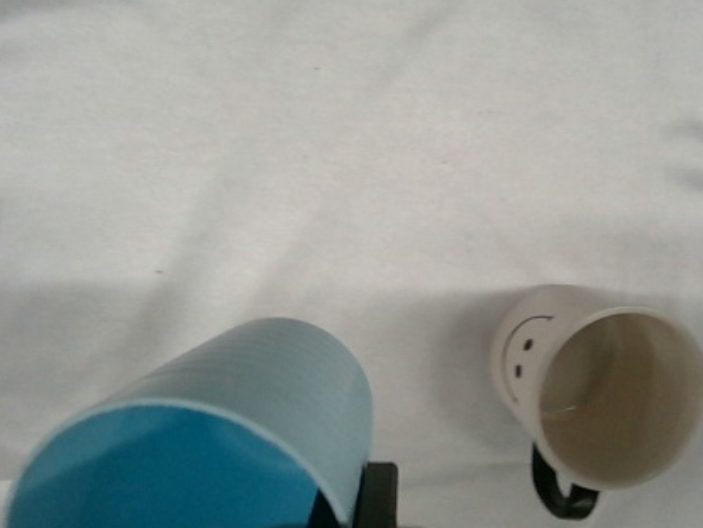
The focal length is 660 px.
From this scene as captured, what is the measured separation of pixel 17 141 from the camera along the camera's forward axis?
0.356m

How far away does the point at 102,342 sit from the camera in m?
0.373

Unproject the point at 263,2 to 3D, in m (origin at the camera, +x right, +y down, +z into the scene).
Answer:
(-0.046, -0.140, 0.355)

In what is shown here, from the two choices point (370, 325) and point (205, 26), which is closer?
point (205, 26)

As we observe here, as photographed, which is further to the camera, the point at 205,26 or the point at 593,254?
the point at 593,254

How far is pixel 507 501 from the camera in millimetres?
404

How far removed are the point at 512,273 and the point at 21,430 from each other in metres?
0.292

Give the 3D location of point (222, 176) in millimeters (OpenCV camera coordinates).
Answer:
(-70, -48, 366)

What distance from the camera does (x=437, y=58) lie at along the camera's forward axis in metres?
0.365

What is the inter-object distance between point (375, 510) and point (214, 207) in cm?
25.8

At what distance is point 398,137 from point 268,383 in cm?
24.1

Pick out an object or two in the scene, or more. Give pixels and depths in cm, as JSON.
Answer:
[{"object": "blue cup", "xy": [193, 467], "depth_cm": 20.7}, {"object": "mug", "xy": [608, 391], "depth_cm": 38.3}]

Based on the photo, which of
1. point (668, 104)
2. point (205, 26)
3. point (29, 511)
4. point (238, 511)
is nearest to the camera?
point (29, 511)

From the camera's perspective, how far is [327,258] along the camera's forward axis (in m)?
0.376

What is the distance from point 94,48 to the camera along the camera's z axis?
353 millimetres

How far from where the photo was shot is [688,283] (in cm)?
39.4

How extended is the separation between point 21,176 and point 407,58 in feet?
0.708

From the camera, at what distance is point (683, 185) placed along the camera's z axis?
385 millimetres
